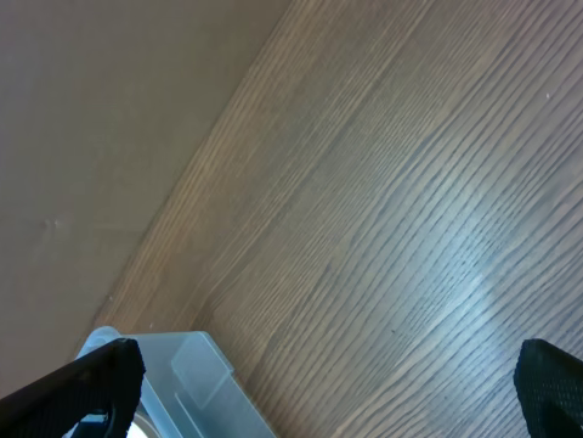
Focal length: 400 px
* **more distant of pixel (30, 242) / pixel (533, 62):** pixel (30, 242)
* **more distant of pixel (503, 121) / pixel (196, 237):** pixel (196, 237)
* **more distant of pixel (81, 333) / the container located at (187, 377):** pixel (81, 333)
